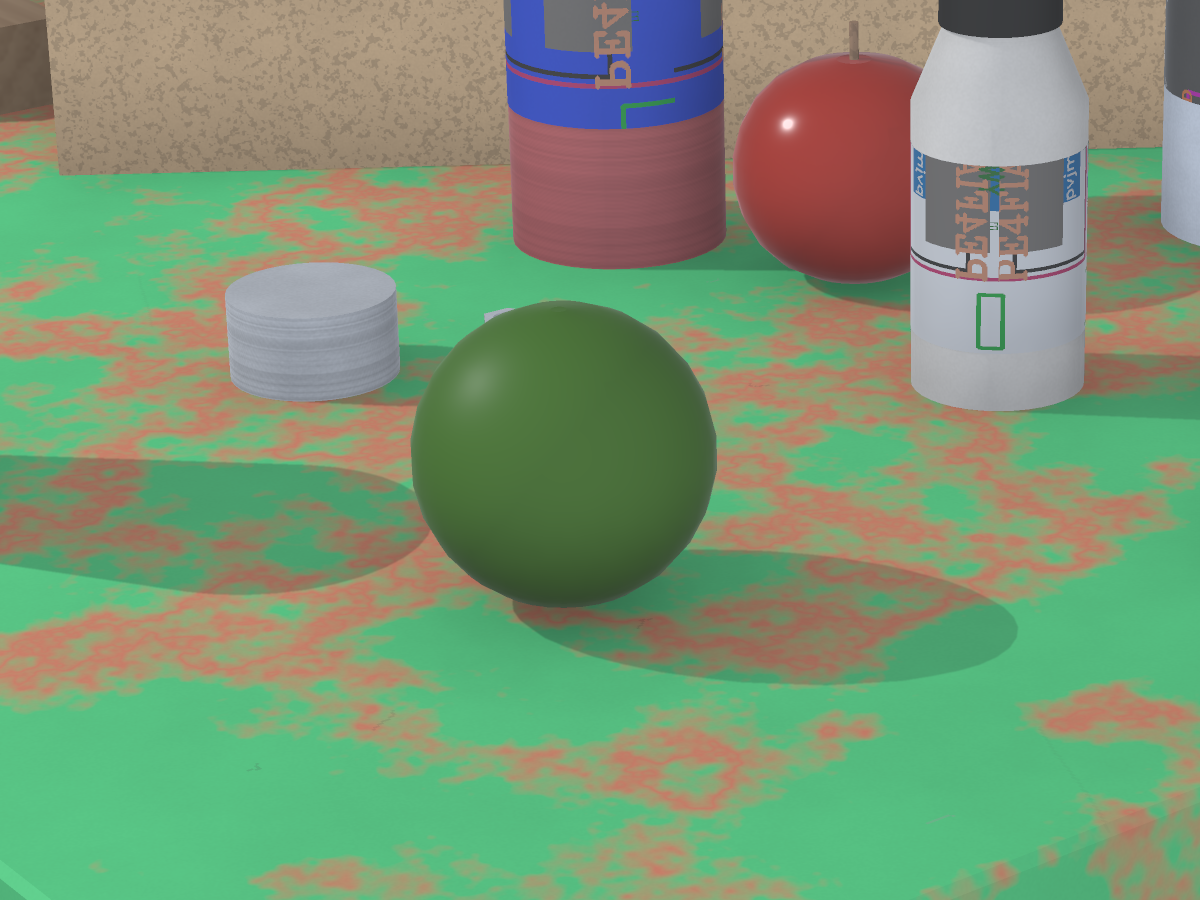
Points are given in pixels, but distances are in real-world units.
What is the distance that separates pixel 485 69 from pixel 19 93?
0.17 m

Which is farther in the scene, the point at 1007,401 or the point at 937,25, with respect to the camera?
the point at 937,25

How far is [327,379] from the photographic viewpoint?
965mm

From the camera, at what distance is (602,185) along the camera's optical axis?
41.21 inches

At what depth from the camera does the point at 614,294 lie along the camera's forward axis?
1.04 meters

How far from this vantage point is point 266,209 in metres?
1.11

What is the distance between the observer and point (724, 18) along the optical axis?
1.13 metres

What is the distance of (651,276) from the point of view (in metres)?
1.05

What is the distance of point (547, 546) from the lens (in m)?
0.81

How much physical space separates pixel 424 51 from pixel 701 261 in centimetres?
12.9

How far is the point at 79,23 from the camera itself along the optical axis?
1.13 meters

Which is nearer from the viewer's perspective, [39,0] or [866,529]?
[866,529]

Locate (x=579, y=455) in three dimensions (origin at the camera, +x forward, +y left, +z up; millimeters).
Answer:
(804, 4, -1)

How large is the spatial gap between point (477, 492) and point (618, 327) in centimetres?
4.7

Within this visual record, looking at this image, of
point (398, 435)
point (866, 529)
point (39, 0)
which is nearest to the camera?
point (866, 529)

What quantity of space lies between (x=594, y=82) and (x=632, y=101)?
0.01 meters

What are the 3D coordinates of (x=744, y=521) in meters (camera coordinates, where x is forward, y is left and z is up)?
(0.886, -0.033, -0.016)
